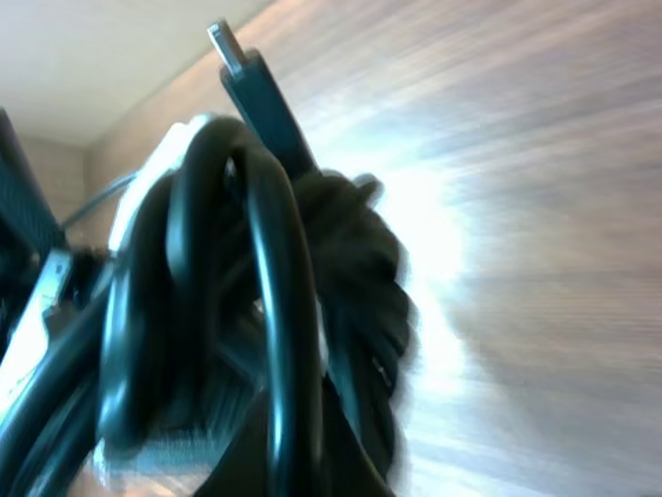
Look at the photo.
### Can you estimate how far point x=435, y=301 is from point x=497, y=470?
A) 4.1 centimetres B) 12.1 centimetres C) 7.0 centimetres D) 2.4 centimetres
B) 12.1 centimetres

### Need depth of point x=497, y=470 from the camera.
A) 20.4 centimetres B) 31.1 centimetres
B) 31.1 centimetres

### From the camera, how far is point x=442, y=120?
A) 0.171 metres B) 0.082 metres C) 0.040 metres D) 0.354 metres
D) 0.354 metres

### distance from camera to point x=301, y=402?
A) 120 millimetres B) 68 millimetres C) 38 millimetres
B) 68 millimetres

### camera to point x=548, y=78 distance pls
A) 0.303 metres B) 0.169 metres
A) 0.303 metres

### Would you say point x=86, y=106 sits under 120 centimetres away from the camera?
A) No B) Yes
B) Yes

